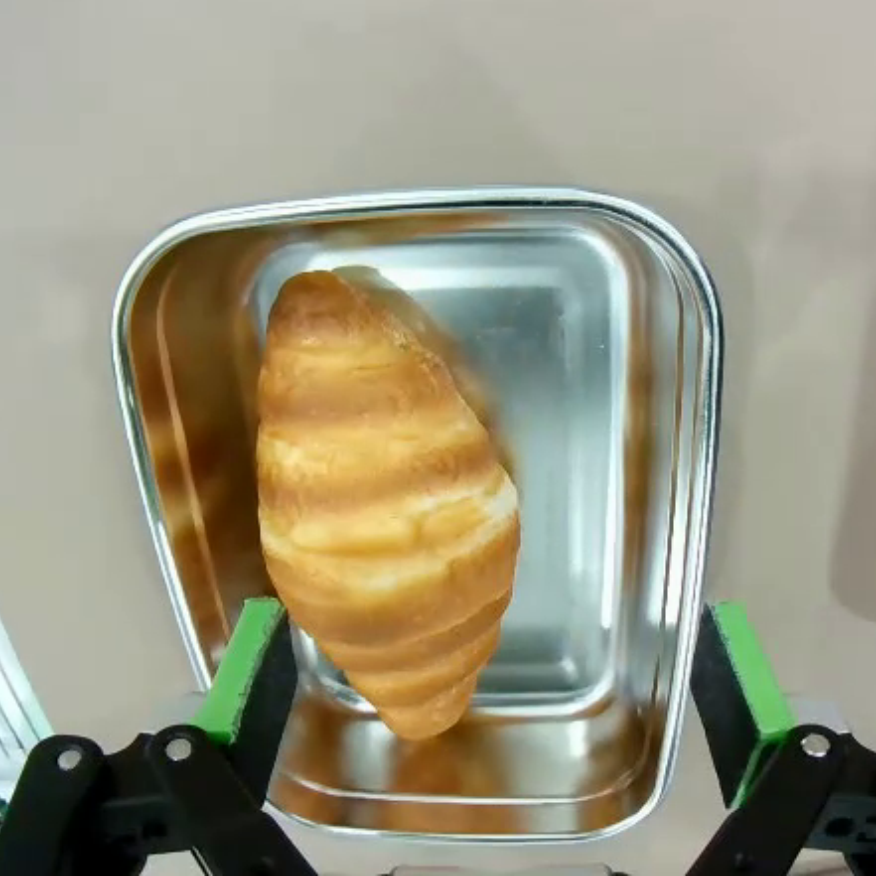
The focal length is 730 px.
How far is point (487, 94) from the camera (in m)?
0.17
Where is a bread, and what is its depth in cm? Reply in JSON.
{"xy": [382, 499], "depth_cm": 16.7}
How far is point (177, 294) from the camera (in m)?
0.16
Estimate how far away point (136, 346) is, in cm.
14.4
